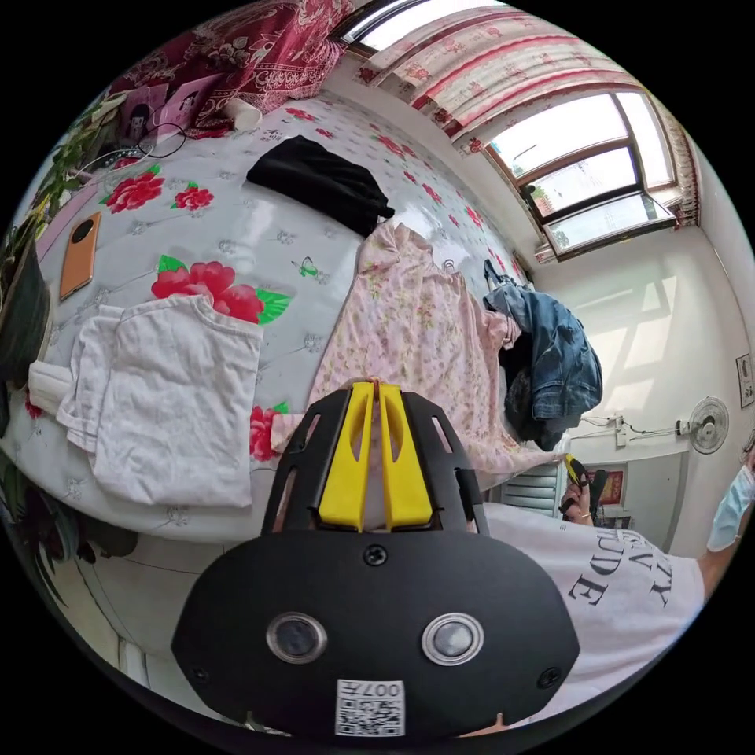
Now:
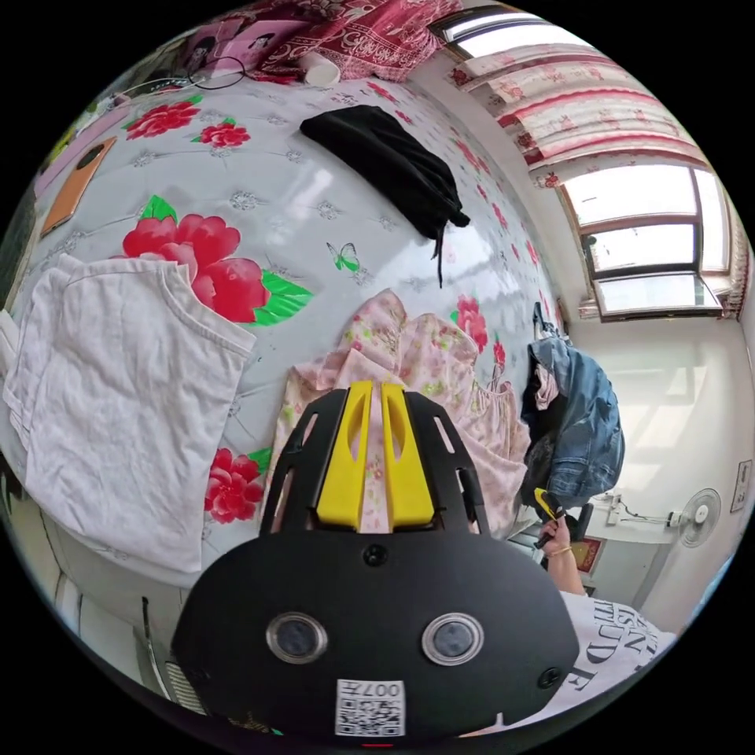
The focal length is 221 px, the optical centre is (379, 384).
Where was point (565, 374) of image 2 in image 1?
[523, 314]
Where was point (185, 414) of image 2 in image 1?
[230, 382]
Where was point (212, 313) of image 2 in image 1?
[234, 319]
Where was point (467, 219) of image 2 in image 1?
[393, 211]
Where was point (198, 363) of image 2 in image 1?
[233, 349]
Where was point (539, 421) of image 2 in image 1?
[510, 361]
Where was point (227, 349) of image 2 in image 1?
[249, 338]
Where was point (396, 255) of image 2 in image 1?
[344, 255]
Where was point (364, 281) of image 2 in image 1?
[323, 280]
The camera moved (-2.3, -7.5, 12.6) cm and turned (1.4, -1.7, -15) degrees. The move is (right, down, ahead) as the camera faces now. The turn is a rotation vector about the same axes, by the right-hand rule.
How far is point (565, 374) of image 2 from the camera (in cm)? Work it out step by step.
In image 1: (523, 314)
Lens distortion: too large to triangulate
Depth ≈ 72.5 cm
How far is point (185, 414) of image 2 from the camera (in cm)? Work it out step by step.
In image 1: (230, 382)
Lens distortion: too large to triangulate
Depth ≈ 14.7 cm
